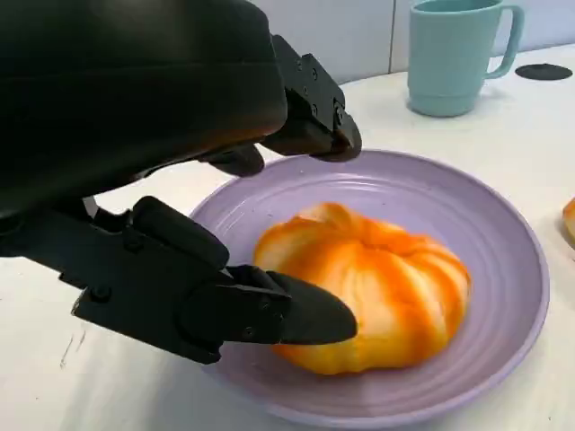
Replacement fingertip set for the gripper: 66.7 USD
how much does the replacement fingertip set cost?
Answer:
The replacement fingertip set costs 66.7 USD.
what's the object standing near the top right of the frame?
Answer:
a teal mug
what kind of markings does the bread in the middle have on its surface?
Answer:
It has orange-brown streaks over a paler yellow surface.
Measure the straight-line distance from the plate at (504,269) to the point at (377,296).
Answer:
Approximately 3.1 in.
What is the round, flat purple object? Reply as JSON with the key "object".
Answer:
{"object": "plate"}
